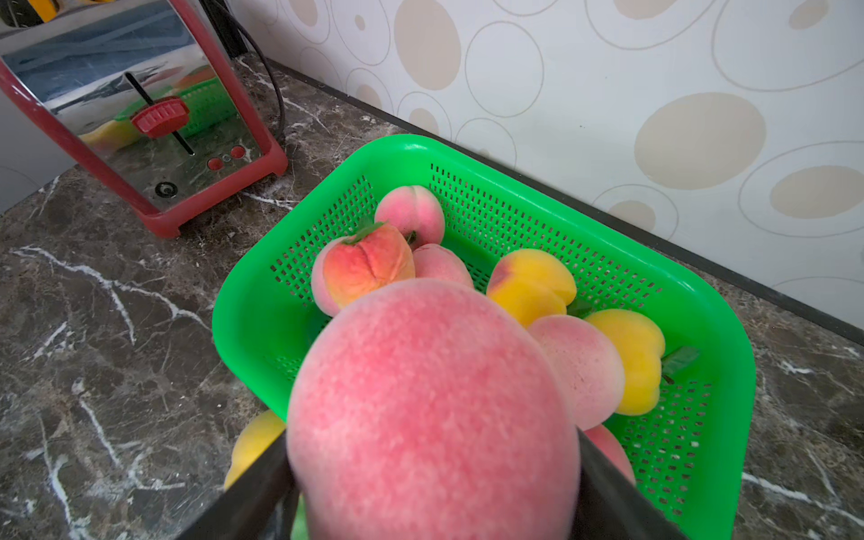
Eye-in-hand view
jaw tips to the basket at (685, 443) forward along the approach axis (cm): 7.8
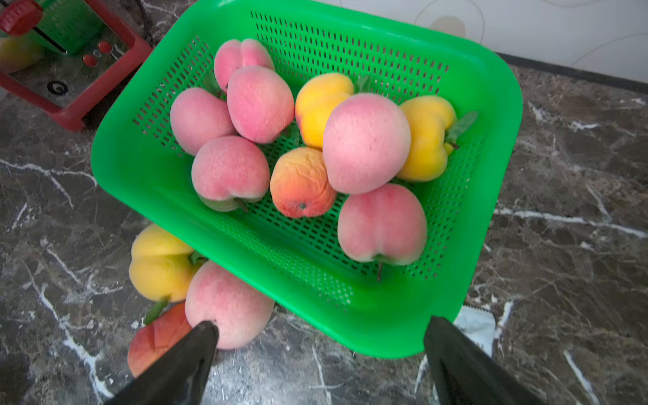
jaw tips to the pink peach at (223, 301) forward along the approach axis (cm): 7.4
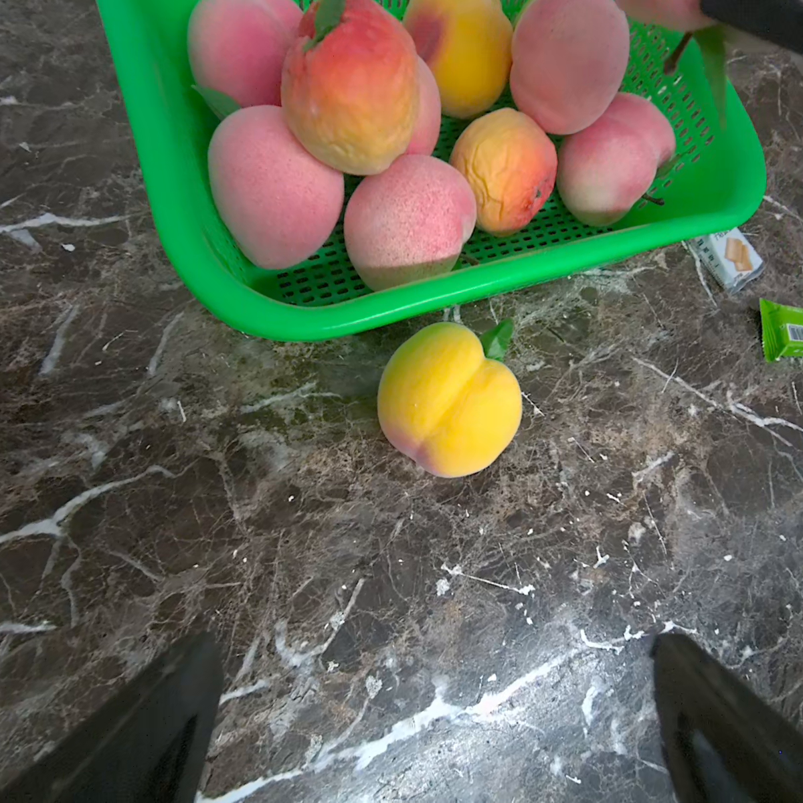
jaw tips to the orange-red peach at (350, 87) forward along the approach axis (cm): 17.0
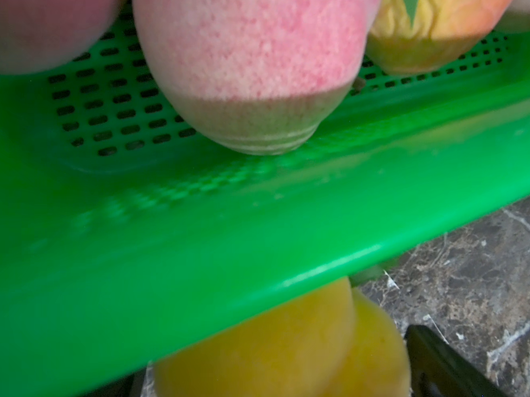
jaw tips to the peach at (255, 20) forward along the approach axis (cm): 0.9
